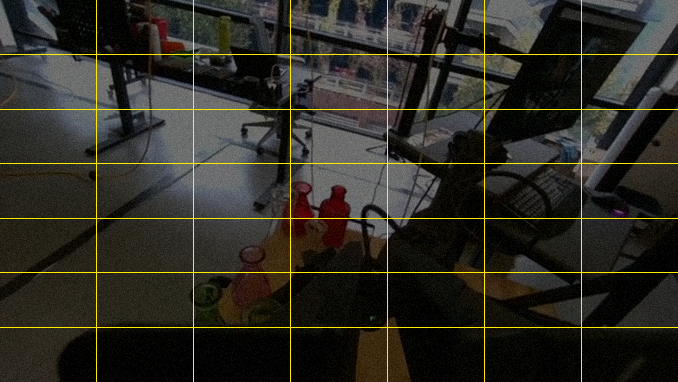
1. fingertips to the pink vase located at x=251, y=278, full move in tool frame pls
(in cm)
14.5 centimeters left, 23.3 centimeters down, 33.6 centimeters forward
